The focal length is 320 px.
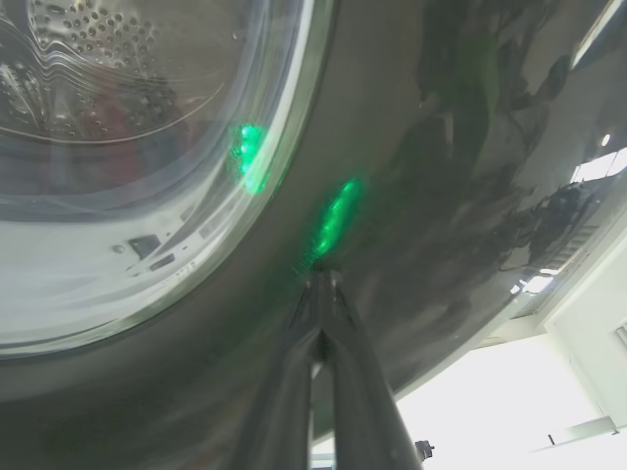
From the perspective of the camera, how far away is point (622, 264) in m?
1.763

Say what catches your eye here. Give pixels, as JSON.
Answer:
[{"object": "glass window", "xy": [66, 196]}]

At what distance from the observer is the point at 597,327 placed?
77.90 inches

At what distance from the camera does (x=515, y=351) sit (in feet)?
7.404

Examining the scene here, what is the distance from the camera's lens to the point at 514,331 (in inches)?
92.47

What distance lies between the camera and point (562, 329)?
7.282ft

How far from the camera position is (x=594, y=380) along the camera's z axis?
203.1 cm

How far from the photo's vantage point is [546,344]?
225.4 centimetres
